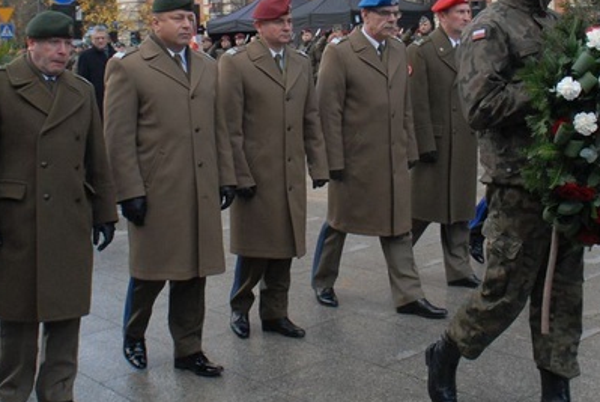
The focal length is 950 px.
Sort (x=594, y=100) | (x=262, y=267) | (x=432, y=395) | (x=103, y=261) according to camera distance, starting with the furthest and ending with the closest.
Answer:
(x=103, y=261) > (x=262, y=267) > (x=432, y=395) > (x=594, y=100)

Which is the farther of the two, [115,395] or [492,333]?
[115,395]

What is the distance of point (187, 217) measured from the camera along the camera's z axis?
5159 mm

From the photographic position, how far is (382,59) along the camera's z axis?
20.5 ft

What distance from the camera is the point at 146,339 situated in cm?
590

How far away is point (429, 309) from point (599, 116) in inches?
103

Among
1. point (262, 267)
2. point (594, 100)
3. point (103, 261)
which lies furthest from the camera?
point (103, 261)

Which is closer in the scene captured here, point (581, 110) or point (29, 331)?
point (581, 110)

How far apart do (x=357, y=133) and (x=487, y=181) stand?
7.03 feet

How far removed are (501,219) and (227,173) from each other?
183 centimetres

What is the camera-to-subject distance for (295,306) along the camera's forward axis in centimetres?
649

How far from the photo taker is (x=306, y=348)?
5582mm

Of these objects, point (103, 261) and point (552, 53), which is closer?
point (552, 53)

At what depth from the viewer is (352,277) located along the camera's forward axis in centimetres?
717

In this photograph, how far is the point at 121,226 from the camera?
9566mm

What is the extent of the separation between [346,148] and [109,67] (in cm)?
185

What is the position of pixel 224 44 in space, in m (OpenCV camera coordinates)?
(-1.70, -3.54, 21.48)

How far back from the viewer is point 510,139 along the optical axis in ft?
13.3

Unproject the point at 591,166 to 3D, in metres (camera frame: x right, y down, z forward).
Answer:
(1.14, -0.13, 3.70)

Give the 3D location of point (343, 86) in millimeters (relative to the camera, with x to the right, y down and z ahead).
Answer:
(286, -748, 6204)

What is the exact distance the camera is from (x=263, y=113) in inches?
227

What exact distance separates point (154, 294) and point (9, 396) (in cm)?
97

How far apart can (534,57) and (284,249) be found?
7.43ft
